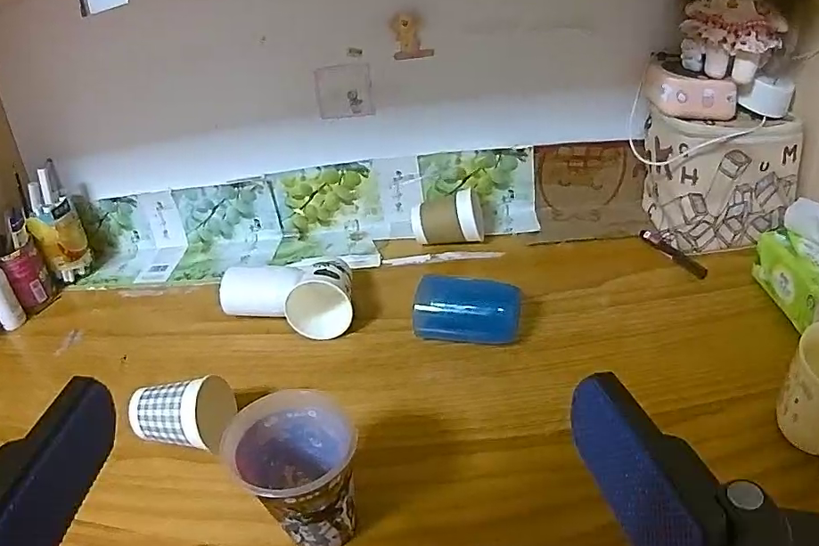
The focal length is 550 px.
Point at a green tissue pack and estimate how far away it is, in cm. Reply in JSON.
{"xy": [814, 281], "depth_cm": 39.5}
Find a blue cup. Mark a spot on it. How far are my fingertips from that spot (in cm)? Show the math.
Where the fingertips would meet: at (349, 371), depth ≈ 12.9 cm
Blue cup: at (453, 308), depth ≈ 52.2 cm
Forward = object depth - fingertip depth = 52.2 - 12.9 = 39.3 cm
Right of the fingertips ≈ 10.3 cm
Down from the fingertips ≈ 5.0 cm
Total distance = sqrt(forward^2 + right^2 + down^2) = sqrt(39.3^2 + 10.3^2 + 5.0^2) = 40.9 cm
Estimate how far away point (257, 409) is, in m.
0.366
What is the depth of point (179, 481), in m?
0.439
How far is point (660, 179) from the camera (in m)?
0.598
